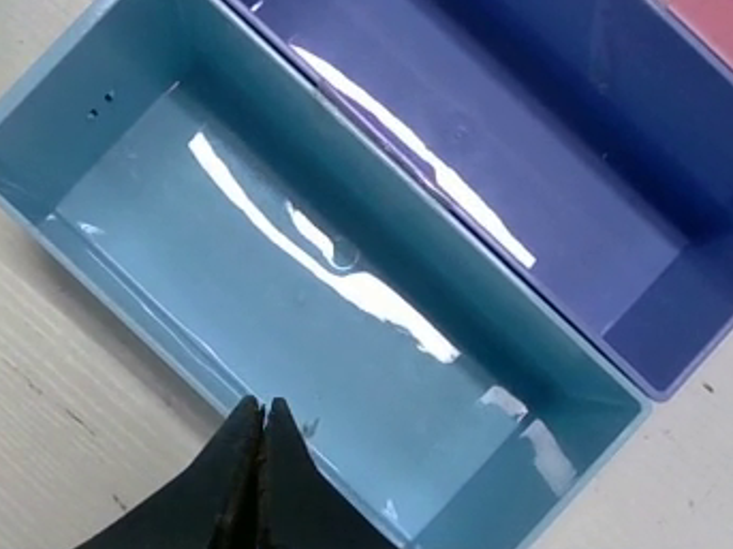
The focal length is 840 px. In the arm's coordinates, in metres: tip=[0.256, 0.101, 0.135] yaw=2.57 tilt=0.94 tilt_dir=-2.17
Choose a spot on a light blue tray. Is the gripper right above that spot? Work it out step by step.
Light blue tray: at (172, 161)
Where the gripper would land: (265, 393)
Offset right in the picture ≈ -0.031 m
Offset up in the picture ≈ 0.075 m
Picture right, in the arm's axes = (cos(yaw), sin(yaw)) = (cos(2.57), sin(2.57)) = (-0.841, 0.541)
Picture up, in the arm's axes = (-sin(yaw), cos(yaw)) = (-0.541, -0.841)
Move = offset right × picture right + offset up × picture up = -0.031 × (-0.841, 0.541) + 0.075 × (-0.541, -0.841) = (-0.015, -0.080) m
New position = tip + move = (0.256, 0.101) + (-0.015, -0.080) = (0.241, 0.021) m
Distance to move = √((-0.015)² + (-0.080)²) = 0.081 m
Lined up (within 0.02 m)? 0.081 ≥ 0.02, so no
